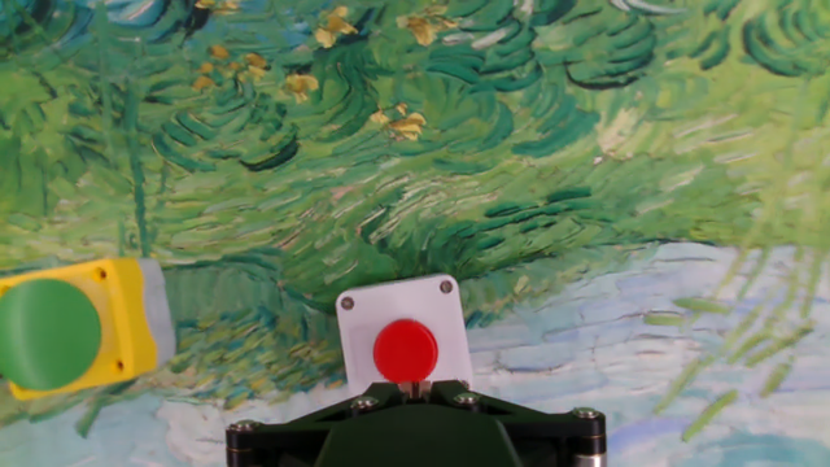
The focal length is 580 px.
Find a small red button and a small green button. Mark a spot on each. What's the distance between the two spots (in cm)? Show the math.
Small red button: at (405, 343), depth ≈ 31.1 cm
Small green button: at (49, 324), depth ≈ 31.8 cm
Difference in the image plane ≈ 19.3 cm
Depth difference = 31.8 - 31.1 = 0.7 cm
Total distance = √(difference in the image plane² + depth difference²) = √(19.3² + 0.7²) = 19.3 cm
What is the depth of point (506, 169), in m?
0.41
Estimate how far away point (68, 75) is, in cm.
40.5
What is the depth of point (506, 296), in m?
0.41
